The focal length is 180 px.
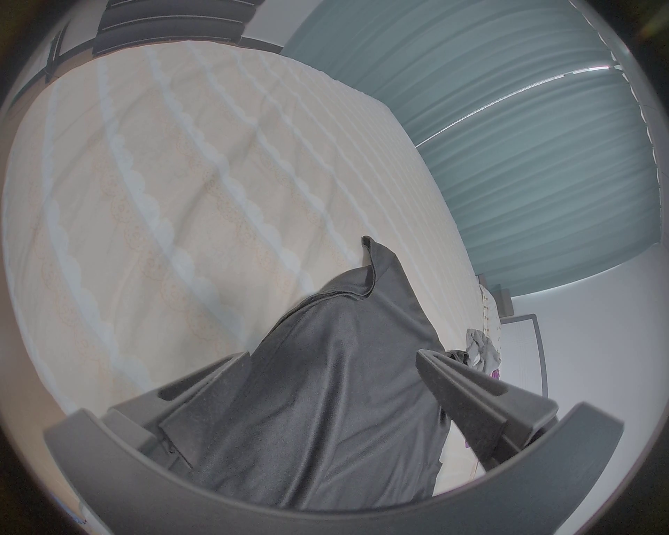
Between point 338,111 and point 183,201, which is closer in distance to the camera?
point 183,201

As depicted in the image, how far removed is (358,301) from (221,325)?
0.490 ft

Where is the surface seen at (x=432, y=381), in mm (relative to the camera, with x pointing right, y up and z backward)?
(46, -54, -70)

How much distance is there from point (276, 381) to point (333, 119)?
454 millimetres

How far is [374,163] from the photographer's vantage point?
0.38 m

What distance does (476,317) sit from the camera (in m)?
0.83

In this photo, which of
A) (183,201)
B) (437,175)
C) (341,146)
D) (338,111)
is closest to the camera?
(183,201)

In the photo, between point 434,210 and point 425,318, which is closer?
point 425,318

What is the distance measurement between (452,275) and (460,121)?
1.20 metres

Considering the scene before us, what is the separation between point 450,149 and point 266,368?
1612mm

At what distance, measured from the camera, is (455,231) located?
0.98 m

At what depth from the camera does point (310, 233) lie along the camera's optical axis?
0.643ft

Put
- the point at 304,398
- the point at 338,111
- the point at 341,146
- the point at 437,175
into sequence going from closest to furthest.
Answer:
1. the point at 304,398
2. the point at 341,146
3. the point at 338,111
4. the point at 437,175

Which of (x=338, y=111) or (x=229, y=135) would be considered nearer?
(x=229, y=135)

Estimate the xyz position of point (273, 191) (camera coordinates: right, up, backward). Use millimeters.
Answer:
(-64, 80, -177)

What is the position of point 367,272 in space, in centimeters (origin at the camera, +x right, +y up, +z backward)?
(4.4, -0.8, -23.9)

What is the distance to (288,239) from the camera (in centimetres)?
17.6

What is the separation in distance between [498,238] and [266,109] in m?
1.81

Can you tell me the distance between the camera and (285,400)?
12.6 centimetres

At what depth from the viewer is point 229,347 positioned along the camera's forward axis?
0.12 meters

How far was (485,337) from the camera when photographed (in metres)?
0.58

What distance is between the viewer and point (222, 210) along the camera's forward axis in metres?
0.14

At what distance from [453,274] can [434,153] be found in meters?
1.08
